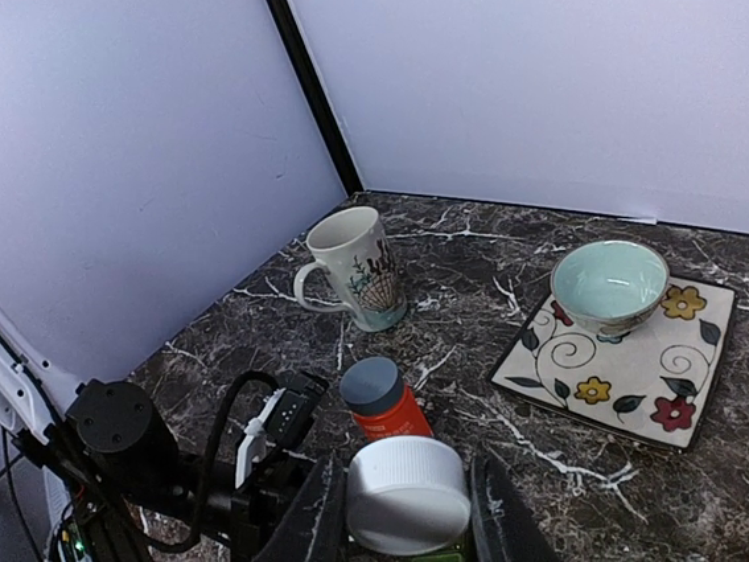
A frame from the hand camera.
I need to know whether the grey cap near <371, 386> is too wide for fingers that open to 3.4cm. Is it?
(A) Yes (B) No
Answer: (A) Yes
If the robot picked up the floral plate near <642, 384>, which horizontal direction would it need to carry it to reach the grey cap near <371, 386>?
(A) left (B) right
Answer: (A) left
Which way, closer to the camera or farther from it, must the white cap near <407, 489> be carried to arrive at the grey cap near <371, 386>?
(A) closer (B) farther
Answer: (B) farther
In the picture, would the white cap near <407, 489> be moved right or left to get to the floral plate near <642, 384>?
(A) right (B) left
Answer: (A) right
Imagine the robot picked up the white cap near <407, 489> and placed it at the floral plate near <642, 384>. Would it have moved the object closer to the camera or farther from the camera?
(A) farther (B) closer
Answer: (A) farther
